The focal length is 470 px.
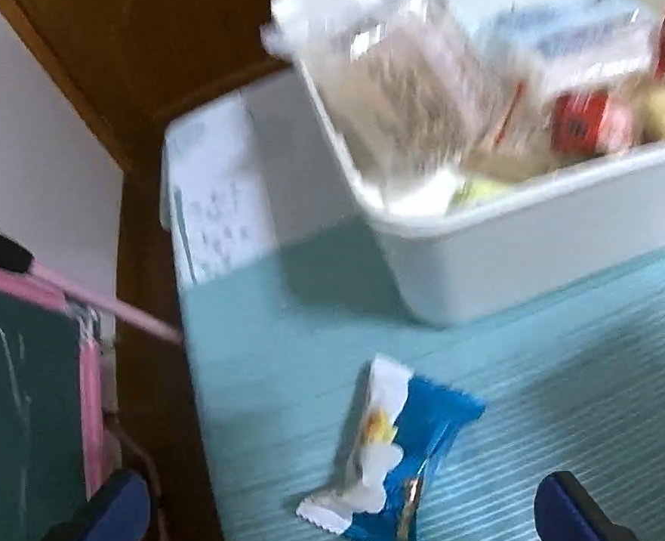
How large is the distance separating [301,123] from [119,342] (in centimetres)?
94.6

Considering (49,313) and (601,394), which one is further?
(49,313)

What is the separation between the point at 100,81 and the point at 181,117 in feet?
0.987

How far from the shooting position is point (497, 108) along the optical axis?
243mm

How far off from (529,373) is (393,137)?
0.132 meters

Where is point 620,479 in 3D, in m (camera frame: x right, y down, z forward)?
(0.120, 0.081, 0.151)

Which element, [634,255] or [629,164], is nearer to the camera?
[629,164]

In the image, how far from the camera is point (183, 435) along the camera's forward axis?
3.014 ft

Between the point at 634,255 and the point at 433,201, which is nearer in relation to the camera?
the point at 634,255

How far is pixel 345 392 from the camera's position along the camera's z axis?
0.676 feet

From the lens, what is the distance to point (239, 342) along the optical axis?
0.775 feet

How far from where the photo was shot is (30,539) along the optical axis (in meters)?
0.268

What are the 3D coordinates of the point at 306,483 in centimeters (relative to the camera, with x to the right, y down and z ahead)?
(-1.1, 9.1, 18.6)

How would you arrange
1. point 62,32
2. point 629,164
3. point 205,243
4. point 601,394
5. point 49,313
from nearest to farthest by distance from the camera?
point 629,164 → point 601,394 → point 205,243 → point 49,313 → point 62,32

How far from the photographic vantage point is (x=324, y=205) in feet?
0.907

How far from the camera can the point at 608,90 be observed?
233 mm

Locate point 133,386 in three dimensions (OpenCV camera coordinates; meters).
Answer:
(-0.473, 0.262, 1.007)

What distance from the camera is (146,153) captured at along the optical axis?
146.8 cm

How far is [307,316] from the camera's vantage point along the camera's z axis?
9.26 inches

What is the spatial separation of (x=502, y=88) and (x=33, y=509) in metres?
0.468

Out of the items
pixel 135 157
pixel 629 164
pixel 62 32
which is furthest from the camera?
pixel 135 157

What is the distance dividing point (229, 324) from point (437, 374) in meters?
0.114
